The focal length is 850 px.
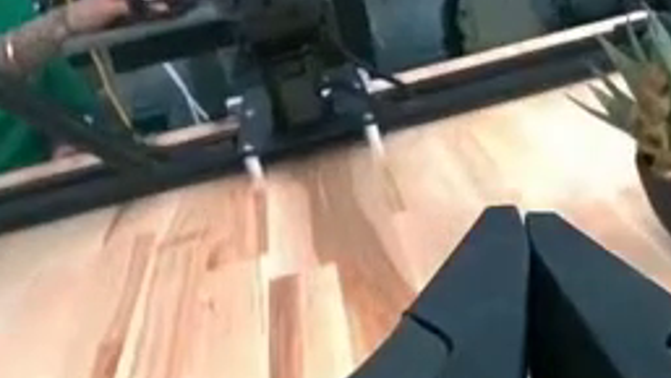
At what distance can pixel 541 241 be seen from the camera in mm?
93

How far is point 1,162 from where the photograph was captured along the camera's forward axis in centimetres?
103.6

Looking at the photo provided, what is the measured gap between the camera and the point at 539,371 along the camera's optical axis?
0.088m

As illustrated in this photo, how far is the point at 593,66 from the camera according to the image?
71.8 centimetres

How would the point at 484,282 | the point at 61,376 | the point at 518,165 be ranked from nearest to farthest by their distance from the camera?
1. the point at 484,282
2. the point at 61,376
3. the point at 518,165

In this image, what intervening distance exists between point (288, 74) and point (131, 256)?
0.204 m

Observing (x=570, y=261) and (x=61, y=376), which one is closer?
(x=570, y=261)

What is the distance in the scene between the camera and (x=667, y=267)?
44.8 centimetres

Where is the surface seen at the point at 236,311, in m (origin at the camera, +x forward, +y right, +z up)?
(0.540, -0.058, -0.073)

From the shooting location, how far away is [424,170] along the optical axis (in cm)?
66.6

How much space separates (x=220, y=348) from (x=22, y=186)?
15.93 inches

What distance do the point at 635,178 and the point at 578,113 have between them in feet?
0.489

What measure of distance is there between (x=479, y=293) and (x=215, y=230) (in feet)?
1.950

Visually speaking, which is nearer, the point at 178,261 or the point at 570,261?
the point at 570,261

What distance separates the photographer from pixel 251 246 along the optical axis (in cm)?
61.7

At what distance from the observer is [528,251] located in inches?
3.55

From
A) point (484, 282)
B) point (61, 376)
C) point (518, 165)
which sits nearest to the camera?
point (484, 282)

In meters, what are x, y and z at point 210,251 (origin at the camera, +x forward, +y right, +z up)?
(0.631, -0.086, -0.043)

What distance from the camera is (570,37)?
2.801ft

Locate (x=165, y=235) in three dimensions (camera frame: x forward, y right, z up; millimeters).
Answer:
(679, -126, -34)

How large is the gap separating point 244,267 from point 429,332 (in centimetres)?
52.3

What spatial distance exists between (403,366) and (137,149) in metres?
0.724
